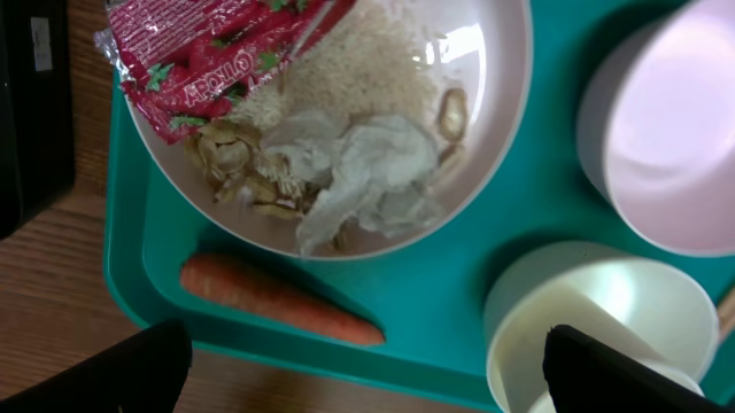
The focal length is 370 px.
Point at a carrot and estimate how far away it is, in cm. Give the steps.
Pixel: (221, 279)
Edges: (182, 266), (382, 332)
Size in pixels = sqrt((382 - 182)^2 + (332 - 266)^2) = 211 px
Real size ≈ 12.5 cm
Depth = focal length * real size / size in pixels = 370 * 12.5 / 211 = 21.9 cm
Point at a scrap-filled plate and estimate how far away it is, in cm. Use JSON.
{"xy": [471, 34], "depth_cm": 17.6}
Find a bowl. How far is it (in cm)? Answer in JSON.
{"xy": [657, 119], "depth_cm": 19.2}
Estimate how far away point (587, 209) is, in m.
0.22
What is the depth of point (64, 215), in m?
0.22
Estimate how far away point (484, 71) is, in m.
0.18
